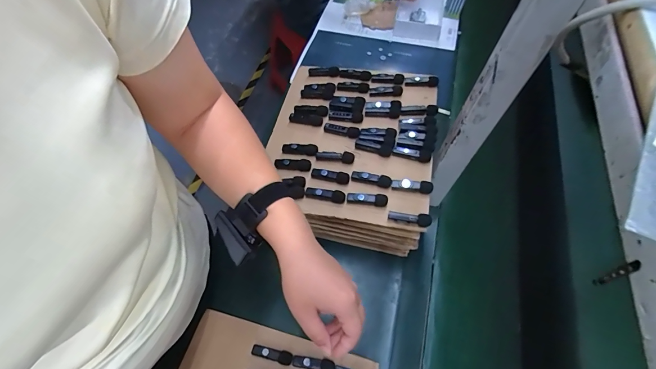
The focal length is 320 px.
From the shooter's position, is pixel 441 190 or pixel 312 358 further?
pixel 441 190

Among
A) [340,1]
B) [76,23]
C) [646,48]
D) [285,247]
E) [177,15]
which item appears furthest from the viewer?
[340,1]

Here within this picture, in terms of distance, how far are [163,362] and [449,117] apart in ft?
2.456

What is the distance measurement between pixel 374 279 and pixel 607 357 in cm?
47.0

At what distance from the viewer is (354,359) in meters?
0.505

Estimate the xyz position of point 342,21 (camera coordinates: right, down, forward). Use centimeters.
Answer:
(4.4, -50.3, 100.2)

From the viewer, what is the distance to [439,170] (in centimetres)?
54.7

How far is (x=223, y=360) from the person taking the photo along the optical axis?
510 mm

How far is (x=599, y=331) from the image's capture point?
0.635 meters

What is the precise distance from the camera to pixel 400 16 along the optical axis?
92.1 cm

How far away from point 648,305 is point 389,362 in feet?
1.358

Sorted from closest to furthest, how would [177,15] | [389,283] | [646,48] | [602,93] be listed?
[646,48]
[602,93]
[177,15]
[389,283]

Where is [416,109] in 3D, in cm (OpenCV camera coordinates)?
(16.3, -13.9, 59.9)

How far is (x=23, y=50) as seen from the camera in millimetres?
165

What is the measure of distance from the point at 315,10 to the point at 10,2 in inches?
50.89

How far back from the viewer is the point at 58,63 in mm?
177

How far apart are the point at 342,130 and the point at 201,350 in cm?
43.5

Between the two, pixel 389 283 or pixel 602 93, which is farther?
pixel 389 283

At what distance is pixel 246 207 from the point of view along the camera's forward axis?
1.177ft

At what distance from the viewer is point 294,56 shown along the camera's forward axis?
1.449 metres

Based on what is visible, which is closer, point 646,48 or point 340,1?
point 646,48

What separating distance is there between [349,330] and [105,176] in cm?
26.3

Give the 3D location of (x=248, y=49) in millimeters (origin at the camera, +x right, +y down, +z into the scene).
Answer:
(-472, -802, 1923)
